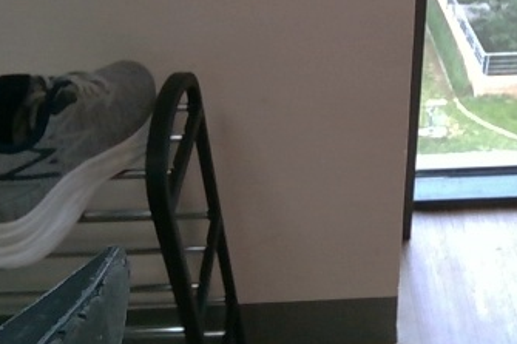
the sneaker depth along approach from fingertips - 29.9 cm
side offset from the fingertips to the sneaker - 21.6 cm to the left
